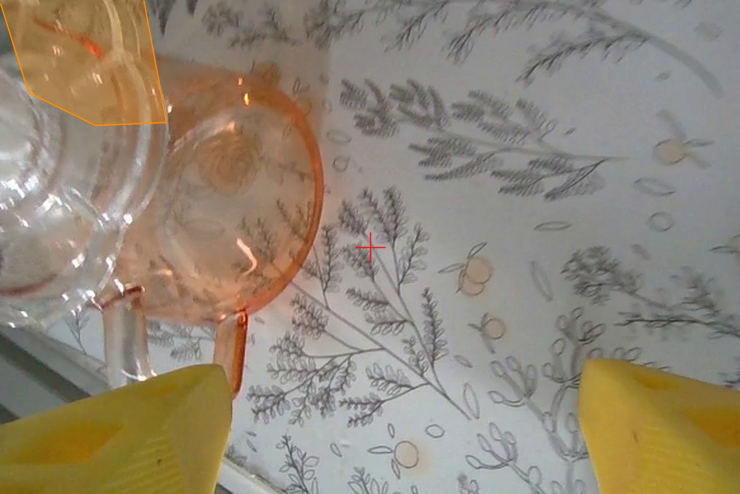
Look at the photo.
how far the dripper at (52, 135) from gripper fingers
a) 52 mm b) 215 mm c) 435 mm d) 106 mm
d
